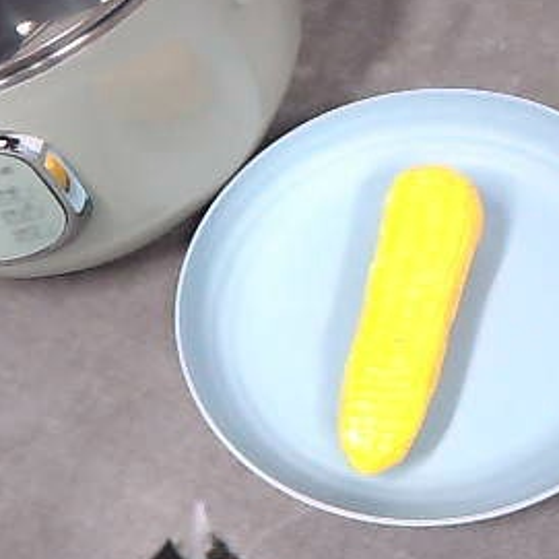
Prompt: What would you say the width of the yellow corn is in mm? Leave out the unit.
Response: 34

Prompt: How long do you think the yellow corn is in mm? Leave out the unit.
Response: 128

